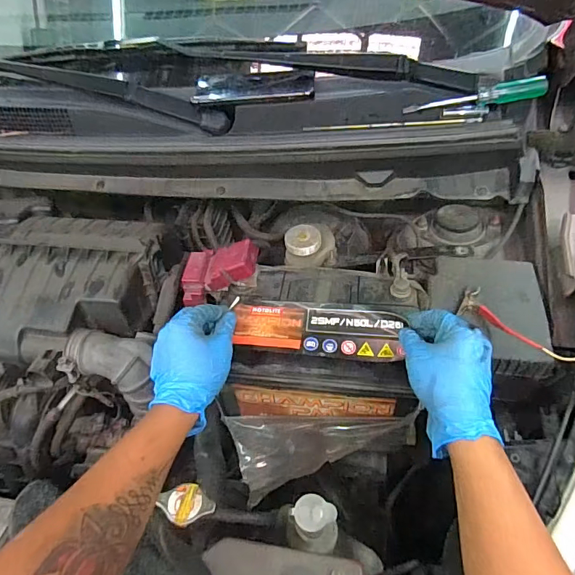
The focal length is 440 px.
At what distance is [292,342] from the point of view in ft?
1.678

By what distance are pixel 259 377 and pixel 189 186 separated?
321 mm

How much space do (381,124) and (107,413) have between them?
59.1 cm

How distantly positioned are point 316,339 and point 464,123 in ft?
1.158

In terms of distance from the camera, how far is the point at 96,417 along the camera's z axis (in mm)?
680

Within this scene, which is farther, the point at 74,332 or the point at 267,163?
the point at 267,163

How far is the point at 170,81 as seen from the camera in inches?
26.77

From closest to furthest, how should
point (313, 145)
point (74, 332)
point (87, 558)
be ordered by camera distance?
1. point (87, 558)
2. point (74, 332)
3. point (313, 145)

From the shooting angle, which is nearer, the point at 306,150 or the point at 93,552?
the point at 93,552

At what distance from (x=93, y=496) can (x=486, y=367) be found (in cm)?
35.3

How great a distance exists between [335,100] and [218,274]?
0.287 m

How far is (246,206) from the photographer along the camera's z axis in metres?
0.844

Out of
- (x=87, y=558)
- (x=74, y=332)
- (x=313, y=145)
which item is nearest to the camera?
(x=87, y=558)

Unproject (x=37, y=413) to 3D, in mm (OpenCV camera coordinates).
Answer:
(-364, 183, 642)

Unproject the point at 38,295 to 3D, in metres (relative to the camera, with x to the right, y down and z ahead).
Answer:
(-0.328, 0.011, 0.582)

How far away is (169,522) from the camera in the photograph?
1.532ft

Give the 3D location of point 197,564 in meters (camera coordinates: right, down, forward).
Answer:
(-0.090, 0.276, 0.440)

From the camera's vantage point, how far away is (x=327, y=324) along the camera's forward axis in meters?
0.519

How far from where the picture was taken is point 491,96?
589 millimetres

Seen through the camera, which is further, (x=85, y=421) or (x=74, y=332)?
(x=85, y=421)

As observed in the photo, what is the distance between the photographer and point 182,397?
1.384 feet

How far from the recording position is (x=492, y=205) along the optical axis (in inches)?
26.92

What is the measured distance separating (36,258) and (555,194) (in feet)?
2.387
